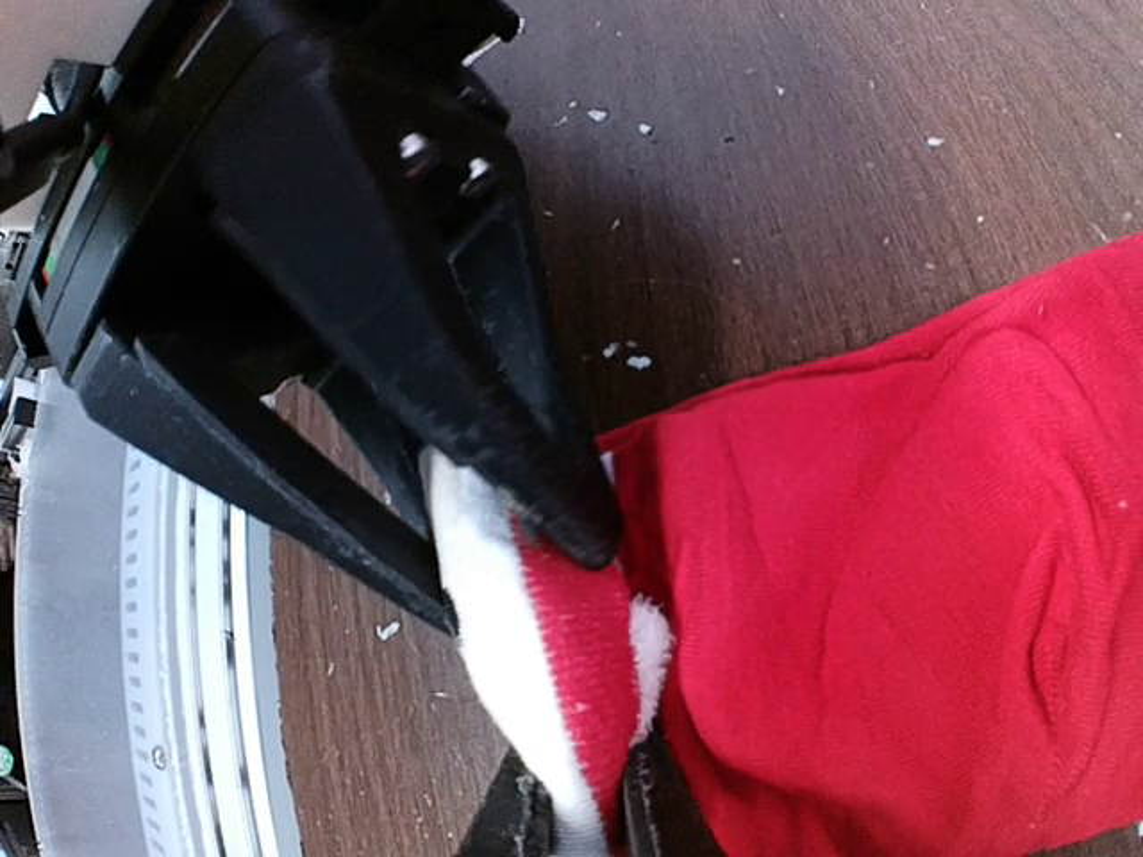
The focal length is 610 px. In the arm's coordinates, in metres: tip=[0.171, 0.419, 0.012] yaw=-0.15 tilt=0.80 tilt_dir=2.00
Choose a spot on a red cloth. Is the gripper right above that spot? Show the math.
Red cloth: pixel (886, 536)
Spot straight below the gripper: (613, 737)
Offset right in the picture ≈ 0.049 m
Offset up in the picture ≈ 0.034 m
Picture right, in the arm's axes = (cos(yaw), sin(yaw)) = (cos(-0.15), sin(-0.15)) = (0.989, -0.149)
Picture up, in the arm's axes = (-sin(yaw), cos(yaw)) = (0.149, 0.989)
Move = offset right × picture right + offset up × picture up = 0.049 × (0.989, -0.149) + 0.034 × (0.149, 0.989) = (0.054, 0.026) m
New position = tip + move = (0.171, 0.419) + (0.054, 0.026) = (0.225, 0.445) m
Distance to move = √(0.054² + 0.026²) = 0.060 m
Lined up (within 0.02 m)? 0.060 ≥ 0.02, so no
